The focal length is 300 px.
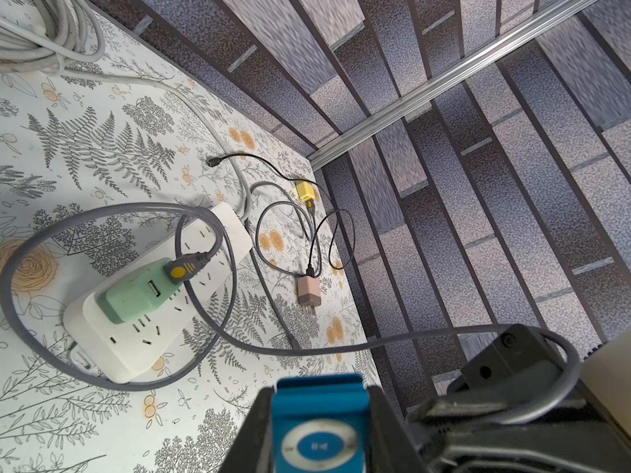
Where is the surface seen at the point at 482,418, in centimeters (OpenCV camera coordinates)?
(6.2, 6.3, 11.5)

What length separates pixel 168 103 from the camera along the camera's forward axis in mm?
434

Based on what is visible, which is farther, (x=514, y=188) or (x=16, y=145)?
(x=514, y=188)

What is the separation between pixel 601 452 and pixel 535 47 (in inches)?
34.47

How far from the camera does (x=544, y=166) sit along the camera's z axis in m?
0.669

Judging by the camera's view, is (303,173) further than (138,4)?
Yes

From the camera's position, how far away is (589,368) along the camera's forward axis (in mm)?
144

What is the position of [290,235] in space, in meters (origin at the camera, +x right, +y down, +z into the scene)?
(-0.050, -0.002, 0.604)

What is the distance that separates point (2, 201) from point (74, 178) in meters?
0.059

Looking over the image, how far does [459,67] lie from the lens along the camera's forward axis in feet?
2.498

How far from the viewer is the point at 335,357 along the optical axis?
1.904 feet

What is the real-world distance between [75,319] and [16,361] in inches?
1.44

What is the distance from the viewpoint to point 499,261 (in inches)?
27.16

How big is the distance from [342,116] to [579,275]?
0.629m

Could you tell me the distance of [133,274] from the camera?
234mm

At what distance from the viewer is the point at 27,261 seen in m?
0.228

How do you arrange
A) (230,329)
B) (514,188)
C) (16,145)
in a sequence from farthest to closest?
(514,188) → (230,329) → (16,145)
